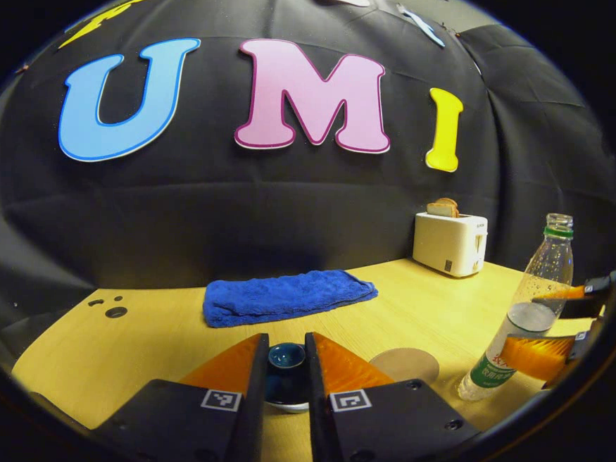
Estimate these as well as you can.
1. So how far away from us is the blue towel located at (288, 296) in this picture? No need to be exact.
roughly 414mm
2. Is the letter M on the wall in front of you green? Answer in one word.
No
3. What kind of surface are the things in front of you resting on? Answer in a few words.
A light wooden tabletop.
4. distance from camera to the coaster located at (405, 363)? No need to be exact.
roughly 223mm
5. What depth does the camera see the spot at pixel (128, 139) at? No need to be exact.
roughly 268mm
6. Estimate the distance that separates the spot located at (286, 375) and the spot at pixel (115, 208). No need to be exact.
roughly 440mm
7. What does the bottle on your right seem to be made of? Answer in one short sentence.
It seems to be made of clear plastic.
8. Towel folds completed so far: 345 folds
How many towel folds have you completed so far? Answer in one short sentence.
I have completed 345 folds so far.
